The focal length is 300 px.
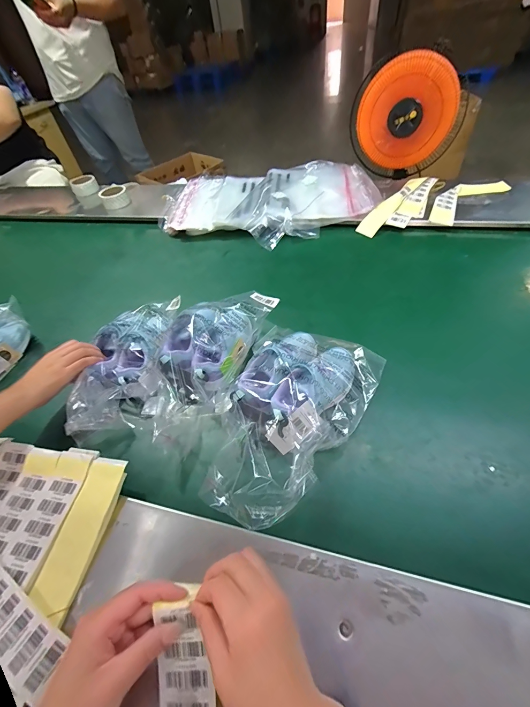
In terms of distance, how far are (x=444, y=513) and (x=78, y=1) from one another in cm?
210.3

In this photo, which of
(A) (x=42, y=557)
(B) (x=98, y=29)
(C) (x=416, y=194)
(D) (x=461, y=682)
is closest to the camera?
(D) (x=461, y=682)

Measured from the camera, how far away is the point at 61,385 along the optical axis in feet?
1.647

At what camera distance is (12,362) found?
634mm

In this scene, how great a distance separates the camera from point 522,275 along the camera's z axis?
0.657 metres

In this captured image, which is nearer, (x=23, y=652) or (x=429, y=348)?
(x=23, y=652)

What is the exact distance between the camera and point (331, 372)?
473 millimetres

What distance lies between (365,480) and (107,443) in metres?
0.406

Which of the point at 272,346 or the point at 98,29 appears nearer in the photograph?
the point at 272,346

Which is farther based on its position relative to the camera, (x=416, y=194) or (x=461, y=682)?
(x=416, y=194)

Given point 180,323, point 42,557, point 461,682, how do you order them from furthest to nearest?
point 180,323
point 42,557
point 461,682

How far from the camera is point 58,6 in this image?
3.991 feet

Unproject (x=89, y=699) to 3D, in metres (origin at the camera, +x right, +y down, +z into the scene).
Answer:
(-0.133, 0.262, 0.230)

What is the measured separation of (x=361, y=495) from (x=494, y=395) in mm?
288

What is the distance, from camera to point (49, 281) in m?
1.201

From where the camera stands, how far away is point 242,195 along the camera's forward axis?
0.918 metres

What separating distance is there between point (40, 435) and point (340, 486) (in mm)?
497

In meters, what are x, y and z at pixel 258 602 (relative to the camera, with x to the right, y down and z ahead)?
(-0.005, 0.199, 0.243)

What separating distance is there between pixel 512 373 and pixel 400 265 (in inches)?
12.86

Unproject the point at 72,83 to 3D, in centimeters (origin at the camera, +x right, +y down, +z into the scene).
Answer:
(-91.0, -127.5, 143.6)

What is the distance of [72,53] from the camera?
52.67 inches

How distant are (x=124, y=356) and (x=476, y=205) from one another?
901 millimetres

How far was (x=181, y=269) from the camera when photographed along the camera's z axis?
83.8 centimetres
